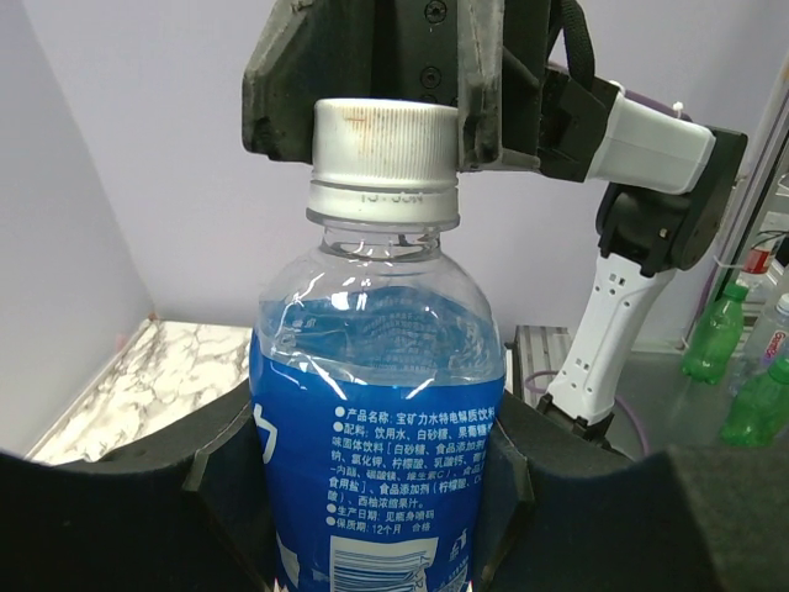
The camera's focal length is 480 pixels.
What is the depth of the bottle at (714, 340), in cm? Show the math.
Actual size ≈ 16.2 cm
Edges: (697, 380), (739, 285)
Apparent size = sqrt((739 - 697)^2 + (380 - 285)^2) = 104 px
Depth = focal length * actual size / apparent size = 480 * 16.2 / 104 = 74.8 cm
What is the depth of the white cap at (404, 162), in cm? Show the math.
Actual size ≈ 2.8 cm
Edges: (313, 158), (456, 165)
Apparent size = sqrt((456 - 313)^2 + (165 - 158)^2) = 143 px
Depth = focal length * actual size / apparent size = 480 * 2.8 / 143 = 9.4 cm
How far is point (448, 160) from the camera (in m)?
0.094
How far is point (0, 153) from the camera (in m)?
0.656
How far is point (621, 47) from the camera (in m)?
0.609
